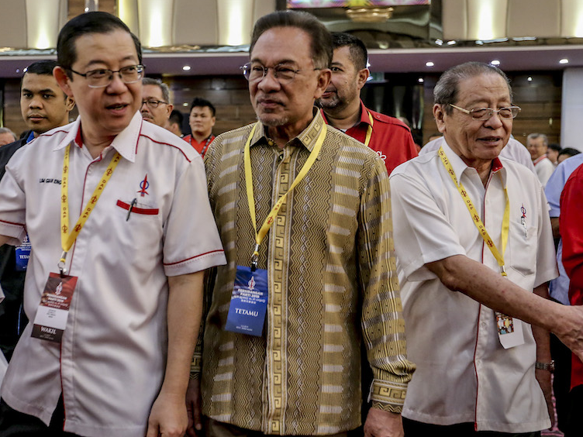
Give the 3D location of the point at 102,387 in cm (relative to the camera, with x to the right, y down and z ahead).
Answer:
(-44, 39, 154)

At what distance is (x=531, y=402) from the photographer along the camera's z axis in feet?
6.59

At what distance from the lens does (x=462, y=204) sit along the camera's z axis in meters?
2.09

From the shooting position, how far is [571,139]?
11.7m

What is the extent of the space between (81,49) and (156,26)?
31.9 feet

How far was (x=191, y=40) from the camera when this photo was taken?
10.7m

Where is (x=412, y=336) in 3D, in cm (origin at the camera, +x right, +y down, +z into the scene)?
(37, 37, 208)

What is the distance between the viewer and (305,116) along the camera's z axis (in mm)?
1740

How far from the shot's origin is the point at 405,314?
6.88ft

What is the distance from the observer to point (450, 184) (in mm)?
2112

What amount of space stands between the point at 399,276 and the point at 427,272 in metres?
0.10

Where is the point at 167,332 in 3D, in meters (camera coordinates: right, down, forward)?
(-0.31, 0.28, 1.64)

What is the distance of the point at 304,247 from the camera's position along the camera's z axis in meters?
1.65

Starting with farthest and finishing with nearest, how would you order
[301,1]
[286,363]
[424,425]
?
[301,1]
[424,425]
[286,363]

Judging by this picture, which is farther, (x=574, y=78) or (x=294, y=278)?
(x=574, y=78)

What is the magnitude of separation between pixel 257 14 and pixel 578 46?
4886 mm

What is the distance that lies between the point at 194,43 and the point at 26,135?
7.78m

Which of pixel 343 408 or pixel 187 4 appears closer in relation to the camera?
pixel 343 408

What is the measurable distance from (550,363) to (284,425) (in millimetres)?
1001

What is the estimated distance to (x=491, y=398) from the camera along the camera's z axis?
1.98m

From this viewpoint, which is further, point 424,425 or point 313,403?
point 424,425

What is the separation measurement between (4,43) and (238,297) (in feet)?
35.9

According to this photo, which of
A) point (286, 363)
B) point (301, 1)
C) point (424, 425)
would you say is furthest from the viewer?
point (301, 1)
